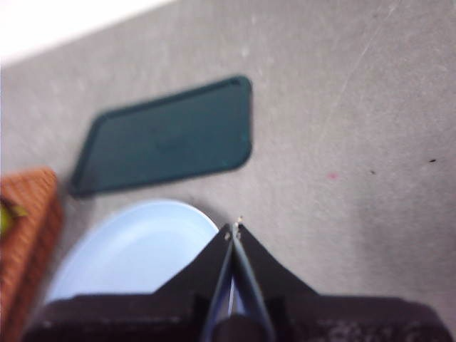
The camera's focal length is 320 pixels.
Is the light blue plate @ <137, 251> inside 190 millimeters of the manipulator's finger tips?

nope

